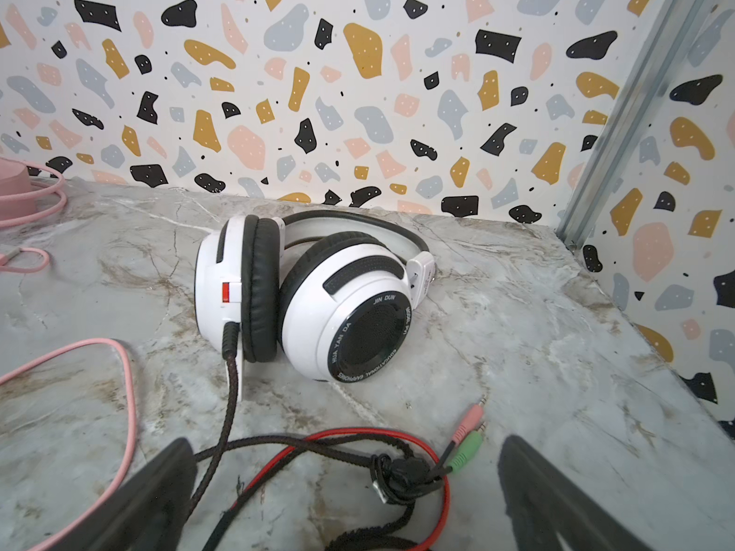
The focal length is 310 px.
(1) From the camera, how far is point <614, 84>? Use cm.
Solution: 40.7 cm
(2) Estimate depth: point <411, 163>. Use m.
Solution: 0.467 m
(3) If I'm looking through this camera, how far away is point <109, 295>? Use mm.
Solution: 276 mm
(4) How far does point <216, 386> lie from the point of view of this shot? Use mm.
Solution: 219 mm
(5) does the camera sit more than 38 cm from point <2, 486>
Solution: No
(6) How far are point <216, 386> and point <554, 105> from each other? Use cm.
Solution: 49.1 cm
